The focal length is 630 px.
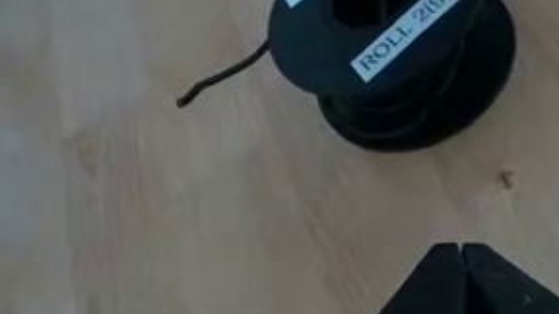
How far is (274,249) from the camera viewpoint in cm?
19.8

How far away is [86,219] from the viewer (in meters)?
0.249

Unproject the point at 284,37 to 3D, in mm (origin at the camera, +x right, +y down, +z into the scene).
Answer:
(2, -35, 188)

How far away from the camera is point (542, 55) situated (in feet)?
0.588

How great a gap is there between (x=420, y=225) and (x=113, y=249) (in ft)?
0.373

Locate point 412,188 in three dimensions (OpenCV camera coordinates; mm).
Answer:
(39, 9, 182)

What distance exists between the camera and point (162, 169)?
0.241 m

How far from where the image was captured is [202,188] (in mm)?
226

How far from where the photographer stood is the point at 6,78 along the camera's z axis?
12.75 inches

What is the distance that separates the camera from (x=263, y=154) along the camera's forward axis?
21.9cm

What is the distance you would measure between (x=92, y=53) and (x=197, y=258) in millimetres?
130

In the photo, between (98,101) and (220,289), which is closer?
(220,289)

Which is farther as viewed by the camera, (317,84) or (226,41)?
(226,41)

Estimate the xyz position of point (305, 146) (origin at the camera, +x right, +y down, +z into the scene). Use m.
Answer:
(0.009, -0.003, 0.211)

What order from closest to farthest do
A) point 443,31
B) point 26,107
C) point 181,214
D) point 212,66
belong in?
1. point 443,31
2. point 181,214
3. point 212,66
4. point 26,107

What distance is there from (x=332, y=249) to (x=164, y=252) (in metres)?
0.063

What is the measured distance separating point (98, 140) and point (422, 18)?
15.3 cm

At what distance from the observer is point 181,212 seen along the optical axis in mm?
226

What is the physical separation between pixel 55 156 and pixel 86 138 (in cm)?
1.6

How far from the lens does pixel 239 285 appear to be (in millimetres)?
199

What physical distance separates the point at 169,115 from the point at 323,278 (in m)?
0.101

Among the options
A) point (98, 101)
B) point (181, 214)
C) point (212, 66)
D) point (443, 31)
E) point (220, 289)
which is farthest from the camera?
point (98, 101)

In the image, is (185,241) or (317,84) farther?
(185,241)
